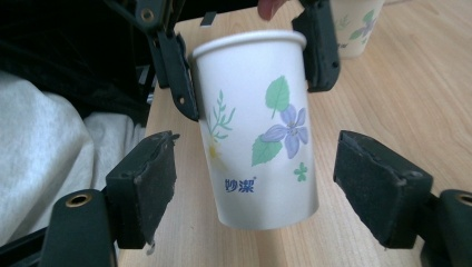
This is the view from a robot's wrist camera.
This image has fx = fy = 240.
Point to any cup, then give the depth in inches.
Answer: (258, 128), 4.0 in
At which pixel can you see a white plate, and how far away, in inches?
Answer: I can't spot any white plate.
